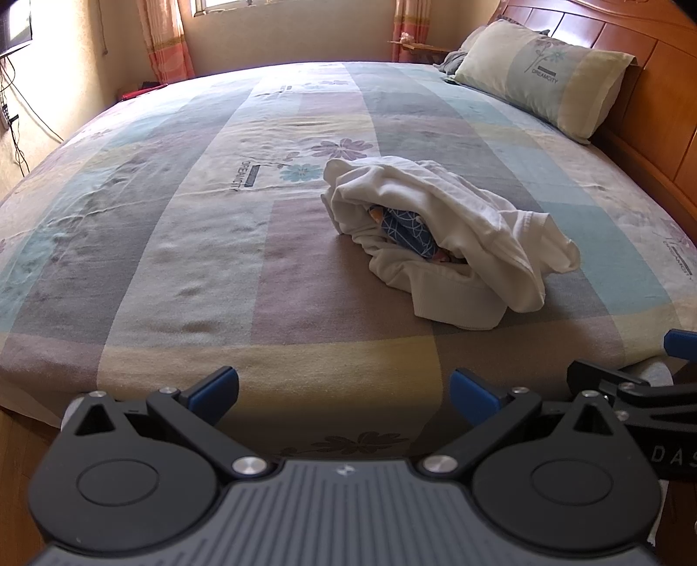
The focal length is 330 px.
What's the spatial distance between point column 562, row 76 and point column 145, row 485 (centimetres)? 109.6 cm
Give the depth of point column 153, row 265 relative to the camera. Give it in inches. 13.8 in
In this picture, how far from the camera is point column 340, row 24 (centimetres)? 179.0 cm
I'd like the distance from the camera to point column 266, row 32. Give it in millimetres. 1788 mm
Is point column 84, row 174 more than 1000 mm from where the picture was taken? no
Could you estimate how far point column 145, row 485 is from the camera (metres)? 0.048 m
